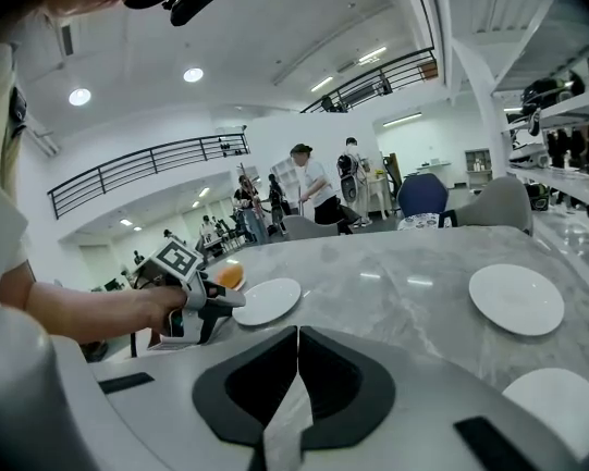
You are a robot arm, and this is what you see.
Range to point (322, 256), in m? A rough figure will do.

0.5 metres

What's the depth to point (157, 184), in m? A rough figure will do.

3.7 metres

I want to know how far point (218, 135) is from the camera. Use m. A rough figure will do.

4.8 metres

